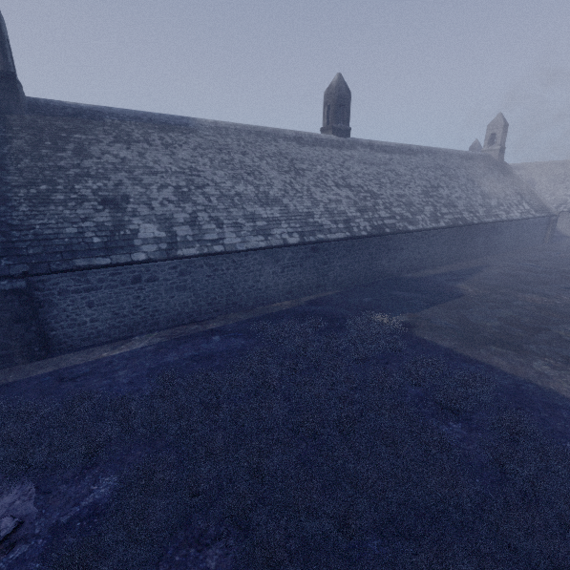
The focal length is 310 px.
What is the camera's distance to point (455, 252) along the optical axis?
75.7 ft

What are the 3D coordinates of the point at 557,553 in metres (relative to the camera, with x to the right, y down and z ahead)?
(3.77, 3.72, 4.28)

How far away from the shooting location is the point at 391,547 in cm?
452

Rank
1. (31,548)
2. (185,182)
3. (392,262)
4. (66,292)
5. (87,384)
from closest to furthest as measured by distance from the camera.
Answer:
1. (31,548)
2. (87,384)
3. (66,292)
4. (185,182)
5. (392,262)

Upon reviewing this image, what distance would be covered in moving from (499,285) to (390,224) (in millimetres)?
7046

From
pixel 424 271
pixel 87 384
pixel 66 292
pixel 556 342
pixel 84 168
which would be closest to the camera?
pixel 87 384

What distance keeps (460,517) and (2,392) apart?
10991 mm

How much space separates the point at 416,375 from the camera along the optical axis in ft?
27.7

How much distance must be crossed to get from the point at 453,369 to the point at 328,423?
4.38 m

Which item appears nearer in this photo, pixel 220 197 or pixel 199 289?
pixel 199 289

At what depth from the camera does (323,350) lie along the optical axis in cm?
988

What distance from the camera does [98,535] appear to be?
475 centimetres

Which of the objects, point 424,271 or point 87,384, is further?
point 424,271

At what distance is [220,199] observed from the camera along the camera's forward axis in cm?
1416

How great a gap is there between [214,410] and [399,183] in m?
21.0

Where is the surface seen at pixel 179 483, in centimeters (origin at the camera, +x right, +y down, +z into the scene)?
(-193, 361, 550)

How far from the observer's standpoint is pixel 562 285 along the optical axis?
17.7 metres

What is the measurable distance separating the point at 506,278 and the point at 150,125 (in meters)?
22.2

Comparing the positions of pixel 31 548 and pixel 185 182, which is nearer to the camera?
pixel 31 548

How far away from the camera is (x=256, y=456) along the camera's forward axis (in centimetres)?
580

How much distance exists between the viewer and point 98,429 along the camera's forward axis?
6526 millimetres

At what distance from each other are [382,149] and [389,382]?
72.3ft

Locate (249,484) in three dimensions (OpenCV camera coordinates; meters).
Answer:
(-0.64, 3.60, 5.48)
